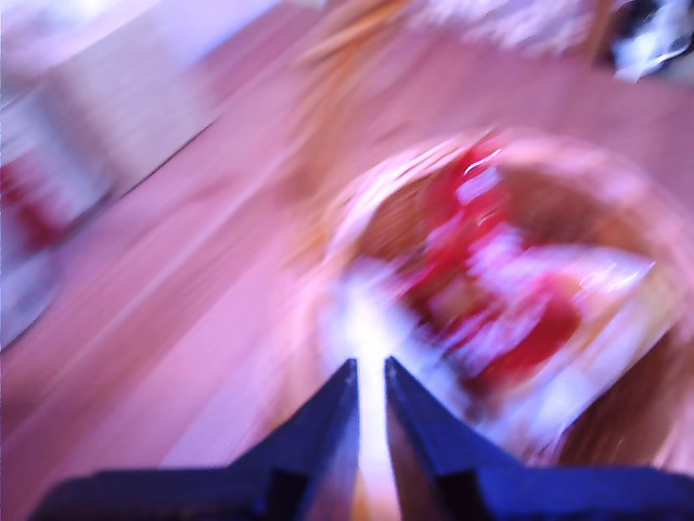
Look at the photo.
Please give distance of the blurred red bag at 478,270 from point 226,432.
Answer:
That's roughly 18.0 cm.
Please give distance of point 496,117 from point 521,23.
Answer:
That's roughly 15.5 cm.
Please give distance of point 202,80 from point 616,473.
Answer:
That's roughly 55.8 cm.
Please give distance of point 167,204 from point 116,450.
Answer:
That's roughly 20.4 cm.
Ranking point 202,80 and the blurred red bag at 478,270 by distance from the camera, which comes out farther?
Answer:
Point 202,80 is farther.
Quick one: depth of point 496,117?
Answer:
47.1 cm from the camera.
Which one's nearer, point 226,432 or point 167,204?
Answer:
Point 226,432 is closest.
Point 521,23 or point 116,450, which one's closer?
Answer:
Point 116,450 is the nearer one.
